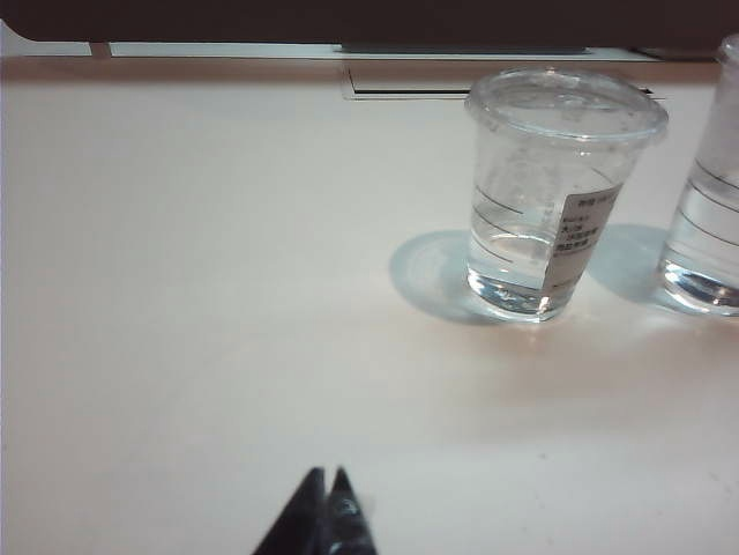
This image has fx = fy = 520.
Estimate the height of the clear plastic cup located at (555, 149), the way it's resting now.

12.6 cm

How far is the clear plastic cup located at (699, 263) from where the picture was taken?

31.2 cm

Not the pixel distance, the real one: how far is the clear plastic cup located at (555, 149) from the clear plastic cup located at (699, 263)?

14.1 cm

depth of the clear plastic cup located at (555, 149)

23.8 cm

